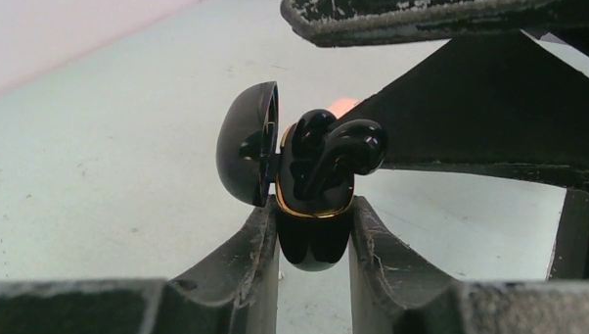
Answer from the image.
lens-to-spot at (x=484, y=291) distance ... 0.036m
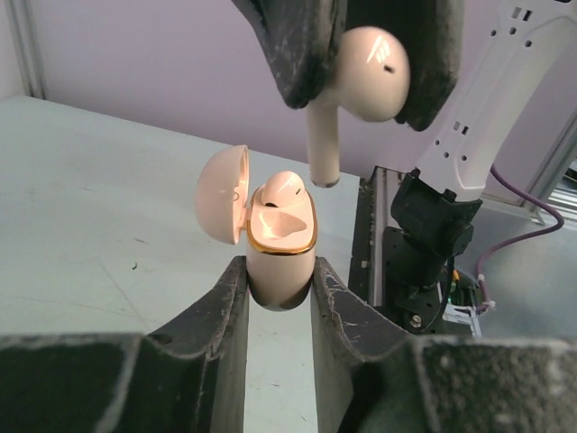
lens-to-spot at (x=456, y=71) distance ... 0.066m
